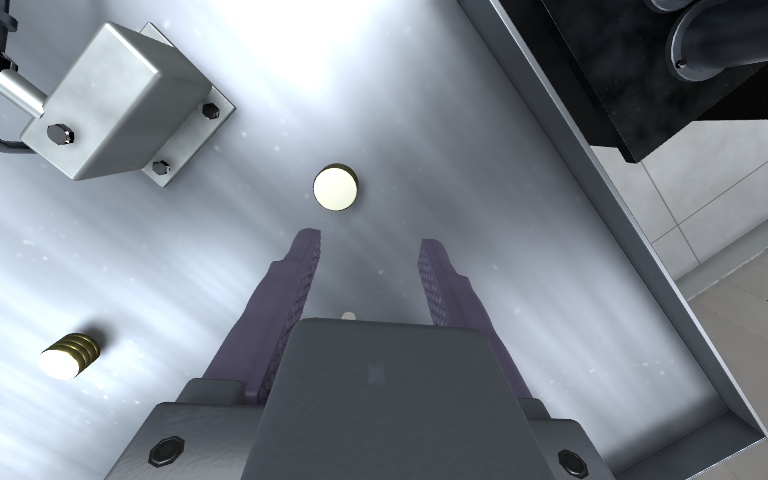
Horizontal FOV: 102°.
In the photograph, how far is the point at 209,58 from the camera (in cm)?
19.0

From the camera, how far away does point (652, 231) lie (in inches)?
48.82

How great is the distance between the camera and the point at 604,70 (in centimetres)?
29.6

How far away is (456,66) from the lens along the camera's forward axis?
0.651 feet

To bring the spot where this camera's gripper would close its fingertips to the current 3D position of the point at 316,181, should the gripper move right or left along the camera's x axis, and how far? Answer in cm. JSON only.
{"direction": "left", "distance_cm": 3.6}

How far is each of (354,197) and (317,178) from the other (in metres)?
0.026

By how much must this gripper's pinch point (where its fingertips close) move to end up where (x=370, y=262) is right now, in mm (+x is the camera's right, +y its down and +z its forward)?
(-3, 13, 73)

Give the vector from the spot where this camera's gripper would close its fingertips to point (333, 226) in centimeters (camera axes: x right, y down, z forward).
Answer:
(-3.0, -1.4, 6.2)

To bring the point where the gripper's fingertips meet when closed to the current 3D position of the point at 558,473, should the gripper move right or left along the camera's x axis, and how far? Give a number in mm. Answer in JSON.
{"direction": "right", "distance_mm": 37}

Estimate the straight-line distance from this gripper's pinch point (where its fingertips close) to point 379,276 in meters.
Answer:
0.081

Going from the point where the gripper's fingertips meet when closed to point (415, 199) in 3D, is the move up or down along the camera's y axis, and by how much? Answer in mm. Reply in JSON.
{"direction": "up", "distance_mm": 34}

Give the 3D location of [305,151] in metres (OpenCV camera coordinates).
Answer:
(-0.053, -0.060, 0.211)

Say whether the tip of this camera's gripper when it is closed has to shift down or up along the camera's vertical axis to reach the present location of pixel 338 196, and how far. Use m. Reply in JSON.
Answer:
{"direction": "up", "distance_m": 0.032}

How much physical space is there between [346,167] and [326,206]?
0.029 m

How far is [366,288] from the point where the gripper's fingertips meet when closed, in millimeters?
88

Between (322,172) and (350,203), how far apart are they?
0.026m

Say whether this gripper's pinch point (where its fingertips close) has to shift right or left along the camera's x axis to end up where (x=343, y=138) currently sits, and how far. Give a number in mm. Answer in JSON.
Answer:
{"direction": "left", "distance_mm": 20}

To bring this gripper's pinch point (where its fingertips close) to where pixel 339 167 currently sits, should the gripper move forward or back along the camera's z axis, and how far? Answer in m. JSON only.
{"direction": "forward", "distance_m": 0.029}

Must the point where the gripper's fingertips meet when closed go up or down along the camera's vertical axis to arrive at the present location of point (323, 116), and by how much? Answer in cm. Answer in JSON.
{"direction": "up", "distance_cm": 8.5}

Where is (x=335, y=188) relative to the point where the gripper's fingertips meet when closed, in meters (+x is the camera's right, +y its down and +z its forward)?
(-0.024, -0.037, 0.032)
